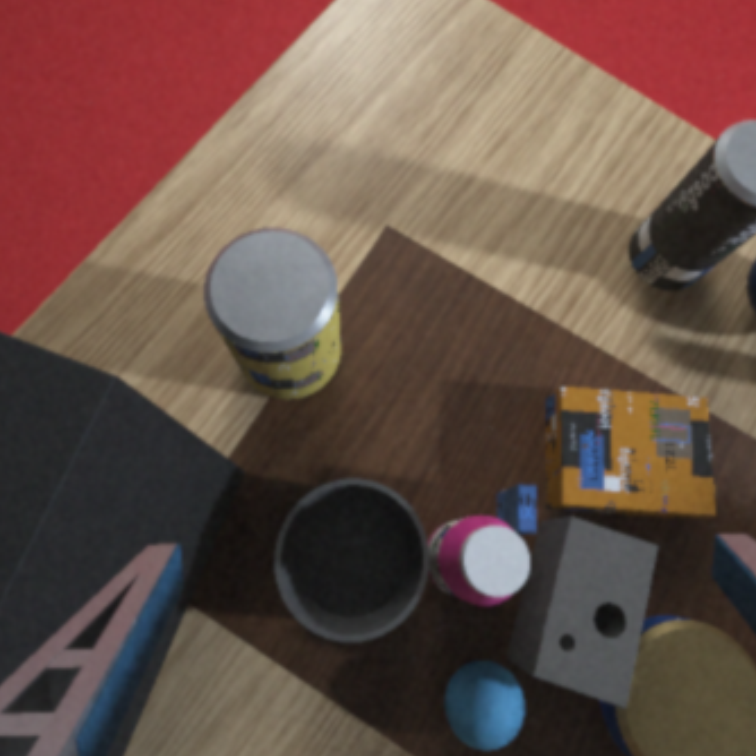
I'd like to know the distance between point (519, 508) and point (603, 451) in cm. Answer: 6.9
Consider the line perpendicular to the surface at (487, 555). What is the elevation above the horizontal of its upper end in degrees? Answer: 90
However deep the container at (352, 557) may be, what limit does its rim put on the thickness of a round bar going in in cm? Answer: 7.3
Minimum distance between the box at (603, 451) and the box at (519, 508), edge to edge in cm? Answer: 2.0
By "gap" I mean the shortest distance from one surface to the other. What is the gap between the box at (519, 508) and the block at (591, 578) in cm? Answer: 1.4
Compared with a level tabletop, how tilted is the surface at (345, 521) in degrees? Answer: 0
